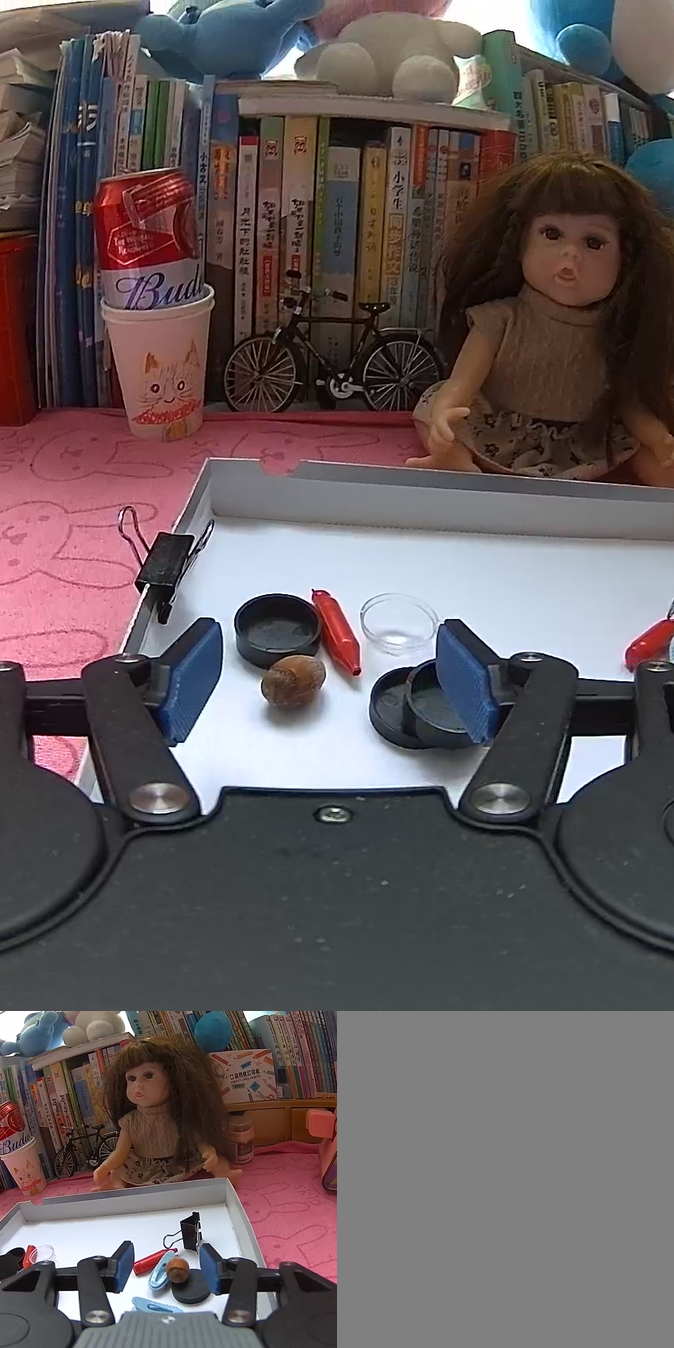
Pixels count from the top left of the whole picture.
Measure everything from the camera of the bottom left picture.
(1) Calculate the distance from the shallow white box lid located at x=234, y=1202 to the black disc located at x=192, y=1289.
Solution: 10.9 centimeters
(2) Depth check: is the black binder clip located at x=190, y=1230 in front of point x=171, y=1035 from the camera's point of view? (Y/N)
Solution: Y
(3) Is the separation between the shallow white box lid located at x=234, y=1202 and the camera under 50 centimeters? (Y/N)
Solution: Y
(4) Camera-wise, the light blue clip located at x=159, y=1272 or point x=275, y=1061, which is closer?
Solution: the light blue clip located at x=159, y=1272
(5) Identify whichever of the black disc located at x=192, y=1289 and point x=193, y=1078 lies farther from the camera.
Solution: point x=193, y=1078
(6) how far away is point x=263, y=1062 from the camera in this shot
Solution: 37.9 centimeters
